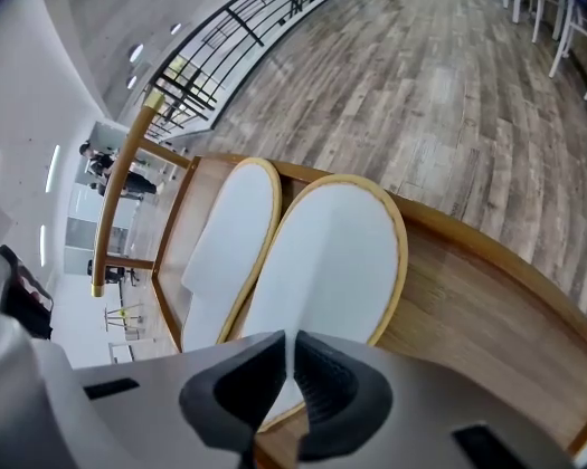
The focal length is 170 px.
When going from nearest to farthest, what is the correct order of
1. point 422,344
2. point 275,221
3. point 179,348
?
point 422,344
point 275,221
point 179,348

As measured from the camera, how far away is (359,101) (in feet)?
2.989

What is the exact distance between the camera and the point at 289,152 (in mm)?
1113

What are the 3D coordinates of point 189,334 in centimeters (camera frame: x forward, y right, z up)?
(18.5, -14.3, -13.4)

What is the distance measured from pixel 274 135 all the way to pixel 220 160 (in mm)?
1194

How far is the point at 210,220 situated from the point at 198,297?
96mm

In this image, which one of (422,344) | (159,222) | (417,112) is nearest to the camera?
(422,344)

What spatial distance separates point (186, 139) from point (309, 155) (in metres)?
2.843

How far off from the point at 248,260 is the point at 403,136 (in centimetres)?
99.6

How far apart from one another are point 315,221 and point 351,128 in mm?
1046

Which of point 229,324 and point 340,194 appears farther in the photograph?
point 229,324

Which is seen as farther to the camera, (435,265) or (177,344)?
(177,344)

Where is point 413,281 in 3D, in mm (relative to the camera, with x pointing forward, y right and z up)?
(93, 77, -29)

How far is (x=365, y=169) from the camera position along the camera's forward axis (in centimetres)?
81.2

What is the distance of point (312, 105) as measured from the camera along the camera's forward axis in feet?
3.637

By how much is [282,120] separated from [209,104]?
1.618 m

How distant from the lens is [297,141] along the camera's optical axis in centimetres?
109.4

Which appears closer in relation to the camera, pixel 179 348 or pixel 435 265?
pixel 435 265

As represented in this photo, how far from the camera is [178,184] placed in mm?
2196

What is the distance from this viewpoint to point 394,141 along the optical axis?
0.757 meters

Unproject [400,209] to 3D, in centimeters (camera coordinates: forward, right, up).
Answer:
(10.0, 7.0, 1.7)

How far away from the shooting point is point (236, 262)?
0.515 ft

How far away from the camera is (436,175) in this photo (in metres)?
0.622
